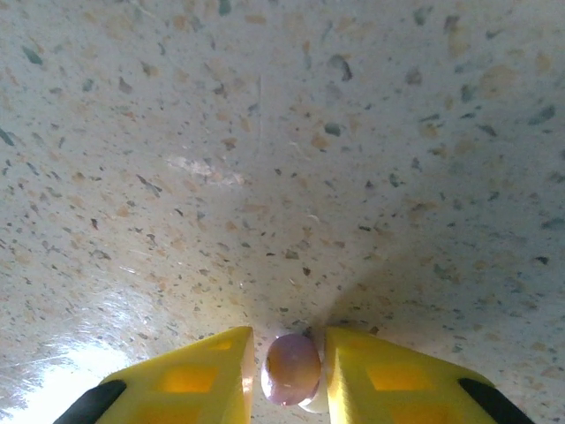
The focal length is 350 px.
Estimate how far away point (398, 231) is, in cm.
7.0
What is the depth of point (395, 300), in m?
0.080
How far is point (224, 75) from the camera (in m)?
0.062
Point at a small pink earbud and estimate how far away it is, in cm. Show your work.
Position in the image: (293, 369)
Opposite edges: (291, 334), (291, 405)
Size in pixels = 405 - 334 = 71 px
Real size ≈ 1.9 cm
Depth = focal length * real size / size in pixels = 350 * 1.9 / 71 = 9.4 cm
